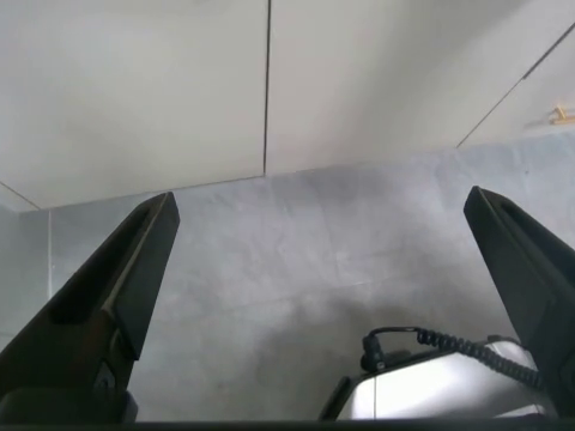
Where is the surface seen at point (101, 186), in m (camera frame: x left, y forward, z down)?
(0.274, 0.575, -0.043)

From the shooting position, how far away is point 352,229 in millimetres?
781

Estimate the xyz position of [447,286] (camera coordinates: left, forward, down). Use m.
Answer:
(-0.322, 0.771, 0.144)

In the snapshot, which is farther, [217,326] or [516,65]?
[217,326]

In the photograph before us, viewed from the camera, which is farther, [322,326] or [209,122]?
[322,326]

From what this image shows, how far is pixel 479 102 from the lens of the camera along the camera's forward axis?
564mm

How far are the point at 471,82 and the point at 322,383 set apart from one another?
1.820 feet

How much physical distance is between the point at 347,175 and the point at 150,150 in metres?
0.427

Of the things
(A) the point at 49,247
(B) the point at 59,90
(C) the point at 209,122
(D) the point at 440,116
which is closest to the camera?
(B) the point at 59,90

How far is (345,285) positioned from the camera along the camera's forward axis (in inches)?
29.68

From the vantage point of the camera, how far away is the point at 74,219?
0.719 meters

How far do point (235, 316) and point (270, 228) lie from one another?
0.180 meters

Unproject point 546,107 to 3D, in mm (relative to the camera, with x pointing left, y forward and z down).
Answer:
(-423, 619, -177)

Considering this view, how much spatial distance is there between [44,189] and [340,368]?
570 millimetres

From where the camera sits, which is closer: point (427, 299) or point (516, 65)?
point (516, 65)

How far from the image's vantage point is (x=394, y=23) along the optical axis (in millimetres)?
381

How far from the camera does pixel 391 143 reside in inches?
25.27

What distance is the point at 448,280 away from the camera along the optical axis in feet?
2.541

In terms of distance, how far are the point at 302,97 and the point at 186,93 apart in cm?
13.7

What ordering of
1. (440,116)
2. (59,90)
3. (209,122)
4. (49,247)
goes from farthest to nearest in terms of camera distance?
(49,247) → (440,116) → (209,122) → (59,90)

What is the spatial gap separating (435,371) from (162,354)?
46.2cm

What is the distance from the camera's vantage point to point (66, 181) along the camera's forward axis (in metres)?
0.544

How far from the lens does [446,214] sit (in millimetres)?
804
